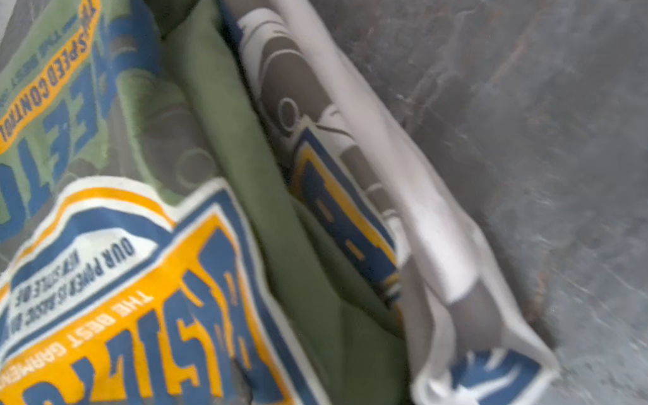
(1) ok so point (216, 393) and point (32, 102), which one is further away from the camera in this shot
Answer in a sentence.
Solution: I'd go with point (32, 102).
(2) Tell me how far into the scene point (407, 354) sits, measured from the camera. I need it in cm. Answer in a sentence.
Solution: Its depth is about 12.6 cm.
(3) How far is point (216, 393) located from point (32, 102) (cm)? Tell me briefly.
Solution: Just about 12.2 cm.
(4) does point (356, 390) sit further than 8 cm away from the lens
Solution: yes
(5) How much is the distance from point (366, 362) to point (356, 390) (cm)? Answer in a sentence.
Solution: That's roughly 0.7 cm.
